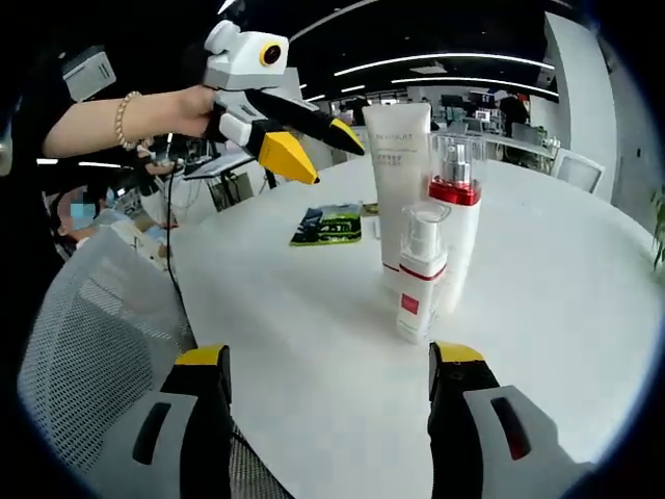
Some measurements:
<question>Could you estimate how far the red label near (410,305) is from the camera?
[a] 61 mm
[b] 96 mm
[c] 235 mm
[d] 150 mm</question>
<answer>d</answer>
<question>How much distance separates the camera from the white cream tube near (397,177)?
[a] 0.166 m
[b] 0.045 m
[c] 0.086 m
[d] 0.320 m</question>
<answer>a</answer>
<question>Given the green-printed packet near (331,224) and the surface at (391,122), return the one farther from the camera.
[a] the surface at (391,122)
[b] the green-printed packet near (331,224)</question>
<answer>b</answer>
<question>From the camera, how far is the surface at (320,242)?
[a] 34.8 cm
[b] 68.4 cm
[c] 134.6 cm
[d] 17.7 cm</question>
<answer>a</answer>
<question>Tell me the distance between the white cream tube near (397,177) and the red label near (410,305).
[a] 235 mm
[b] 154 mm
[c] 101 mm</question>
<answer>c</answer>
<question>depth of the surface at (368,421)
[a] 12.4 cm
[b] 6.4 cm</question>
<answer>a</answer>
